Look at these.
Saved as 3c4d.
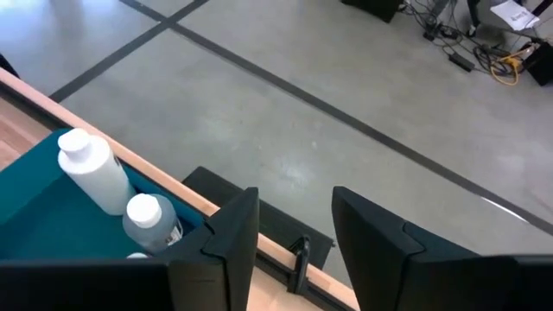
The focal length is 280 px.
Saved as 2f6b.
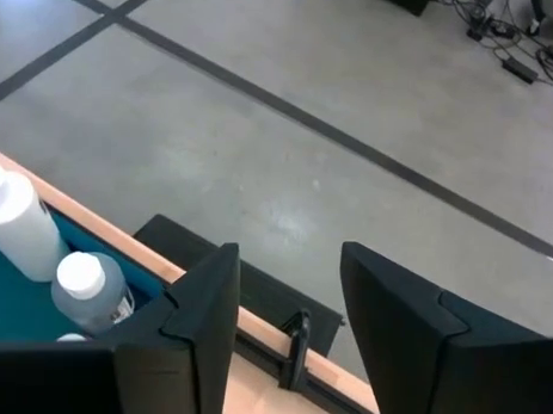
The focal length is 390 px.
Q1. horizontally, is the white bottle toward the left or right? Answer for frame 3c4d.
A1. Left

